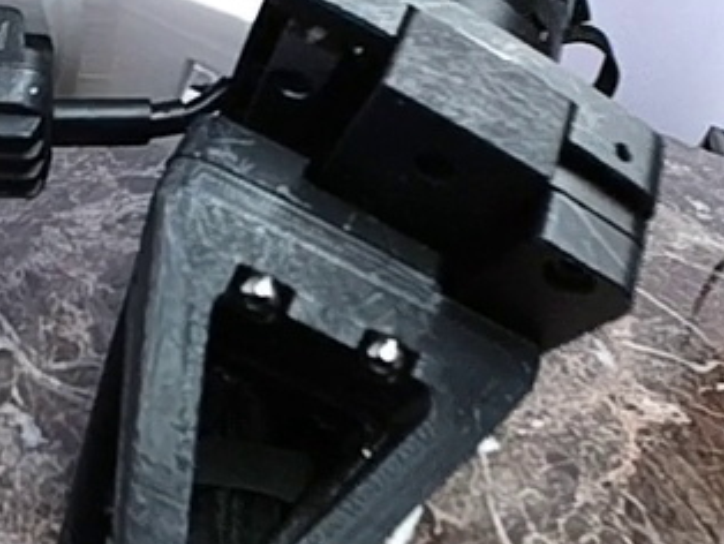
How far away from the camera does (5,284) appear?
0.204m

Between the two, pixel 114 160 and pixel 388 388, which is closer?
pixel 388 388

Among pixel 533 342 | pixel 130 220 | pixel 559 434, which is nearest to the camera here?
pixel 533 342

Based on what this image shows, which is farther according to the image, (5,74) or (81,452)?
(81,452)

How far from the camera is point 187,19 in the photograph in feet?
0.423

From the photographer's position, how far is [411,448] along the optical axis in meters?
0.115

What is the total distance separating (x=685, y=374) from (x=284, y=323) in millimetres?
172

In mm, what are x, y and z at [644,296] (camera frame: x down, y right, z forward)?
(7, 104, 280)

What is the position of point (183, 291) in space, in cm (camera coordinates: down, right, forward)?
(0.3, -2.5, 11.0)

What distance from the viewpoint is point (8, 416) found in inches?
6.37

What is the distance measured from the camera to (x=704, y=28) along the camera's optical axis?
1.736ft

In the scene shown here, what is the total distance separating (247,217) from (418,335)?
0.031 meters

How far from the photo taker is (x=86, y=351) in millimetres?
187

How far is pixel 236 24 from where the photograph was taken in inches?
5.09

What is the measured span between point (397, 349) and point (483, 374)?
0.047 ft

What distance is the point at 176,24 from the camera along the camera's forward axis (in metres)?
0.130

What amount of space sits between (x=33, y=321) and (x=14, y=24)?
96mm

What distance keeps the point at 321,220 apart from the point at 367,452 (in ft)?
0.122

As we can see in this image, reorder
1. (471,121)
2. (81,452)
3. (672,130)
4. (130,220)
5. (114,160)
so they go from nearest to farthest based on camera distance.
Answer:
(471,121) < (81,452) < (130,220) < (114,160) < (672,130)

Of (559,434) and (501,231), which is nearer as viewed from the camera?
(501,231)

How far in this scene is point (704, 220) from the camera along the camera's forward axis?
36.5 cm

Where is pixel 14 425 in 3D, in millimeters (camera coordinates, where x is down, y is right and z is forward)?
(33, -76, 160)
